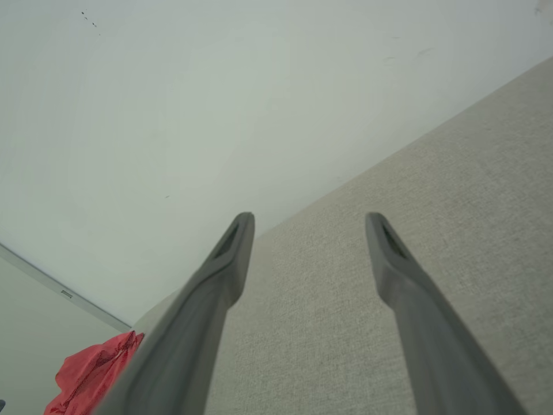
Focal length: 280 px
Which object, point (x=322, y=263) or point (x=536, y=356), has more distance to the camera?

Point (x=322, y=263) is farther.

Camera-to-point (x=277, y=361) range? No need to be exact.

It's 272 mm away.

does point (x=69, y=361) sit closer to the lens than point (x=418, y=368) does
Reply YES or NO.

NO.

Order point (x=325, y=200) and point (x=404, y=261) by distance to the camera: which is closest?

Point (x=404, y=261) sits closer.

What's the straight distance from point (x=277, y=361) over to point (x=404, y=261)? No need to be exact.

Roughly 237 mm in a straight line.

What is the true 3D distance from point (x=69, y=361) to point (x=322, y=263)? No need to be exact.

approx 478 mm

